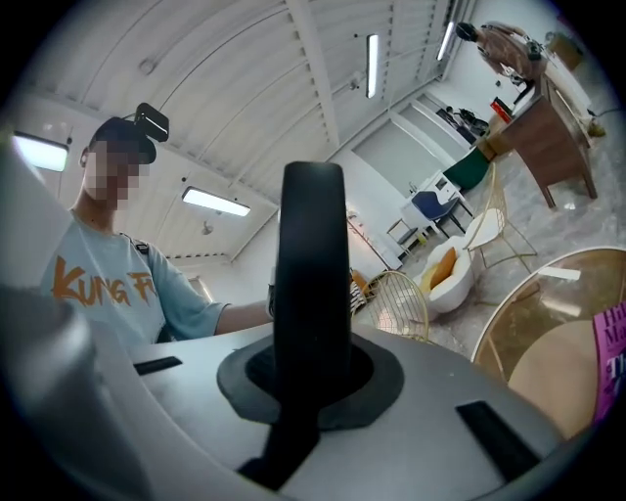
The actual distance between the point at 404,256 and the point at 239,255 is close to 13.1 ft.
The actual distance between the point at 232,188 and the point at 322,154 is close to 7.1 ft.
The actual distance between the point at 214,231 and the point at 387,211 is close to 11.8 ft.
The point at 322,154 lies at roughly 10.1 ft from the camera.
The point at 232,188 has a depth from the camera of 7.0 ft.
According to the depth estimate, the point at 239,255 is 12.2 ft from the camera.
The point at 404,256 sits 8.8 ft from the camera.
